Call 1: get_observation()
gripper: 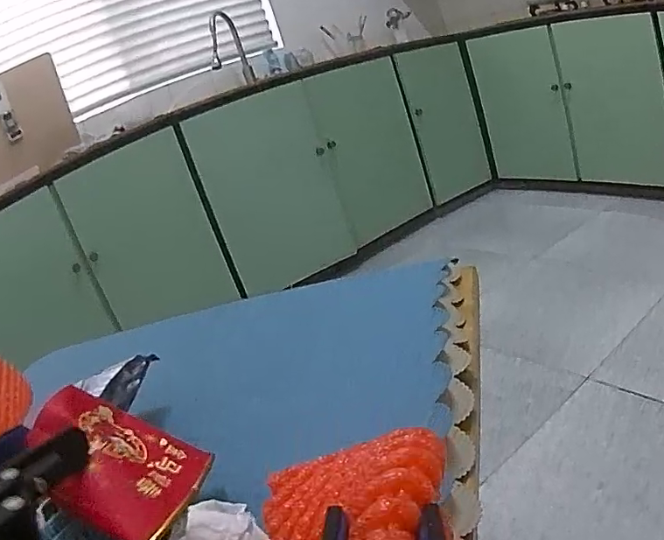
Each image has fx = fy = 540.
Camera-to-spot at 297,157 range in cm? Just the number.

185

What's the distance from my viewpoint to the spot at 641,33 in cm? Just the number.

156

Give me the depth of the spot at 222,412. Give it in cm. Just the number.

34

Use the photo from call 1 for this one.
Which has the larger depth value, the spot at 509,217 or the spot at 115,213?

spot at 509,217

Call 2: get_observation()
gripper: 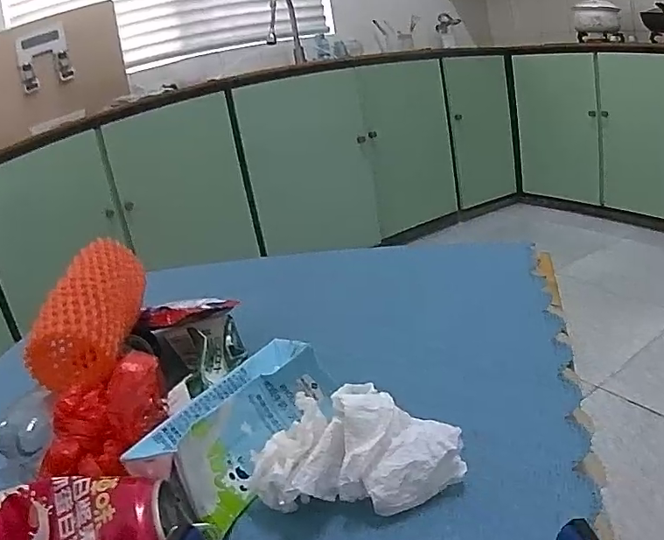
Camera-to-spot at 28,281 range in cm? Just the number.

142

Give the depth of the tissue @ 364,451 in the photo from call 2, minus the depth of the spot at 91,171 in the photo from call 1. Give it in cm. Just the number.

-128

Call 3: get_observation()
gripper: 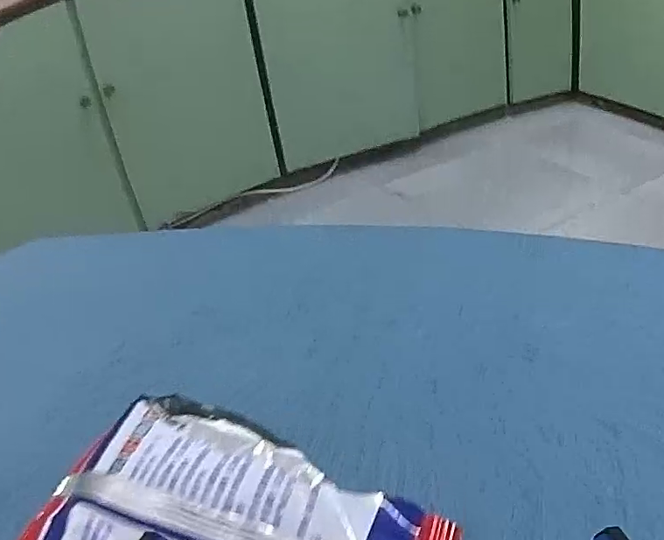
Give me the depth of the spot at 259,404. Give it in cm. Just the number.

19

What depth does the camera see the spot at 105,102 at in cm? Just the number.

119

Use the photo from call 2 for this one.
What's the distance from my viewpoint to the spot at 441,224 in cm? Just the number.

228

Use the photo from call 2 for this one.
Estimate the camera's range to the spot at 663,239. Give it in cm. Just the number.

182

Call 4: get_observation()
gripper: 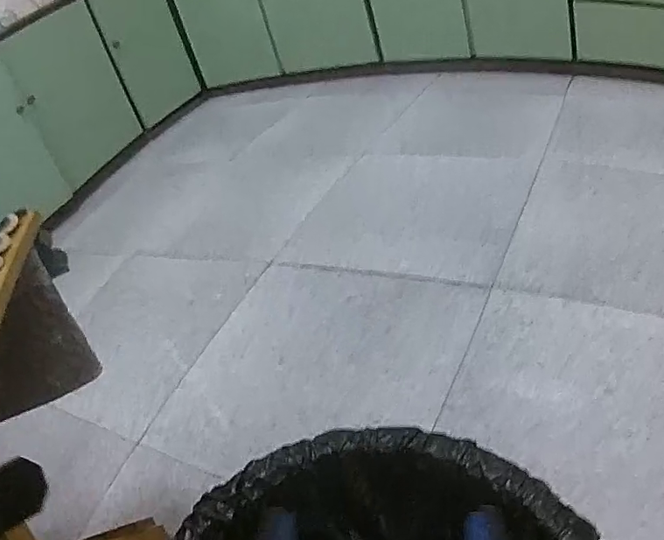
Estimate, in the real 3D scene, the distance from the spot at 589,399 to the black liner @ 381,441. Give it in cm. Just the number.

45

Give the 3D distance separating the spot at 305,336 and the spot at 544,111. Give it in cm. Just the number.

102

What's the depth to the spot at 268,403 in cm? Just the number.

86

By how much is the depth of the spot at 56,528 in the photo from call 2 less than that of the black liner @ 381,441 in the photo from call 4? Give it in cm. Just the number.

22

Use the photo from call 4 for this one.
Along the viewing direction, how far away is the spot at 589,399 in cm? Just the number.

69

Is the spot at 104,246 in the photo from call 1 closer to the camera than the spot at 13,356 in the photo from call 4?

no

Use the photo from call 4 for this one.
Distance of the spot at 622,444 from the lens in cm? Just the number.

62

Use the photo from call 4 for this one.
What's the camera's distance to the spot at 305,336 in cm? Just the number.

96

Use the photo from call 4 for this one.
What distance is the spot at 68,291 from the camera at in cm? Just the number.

141

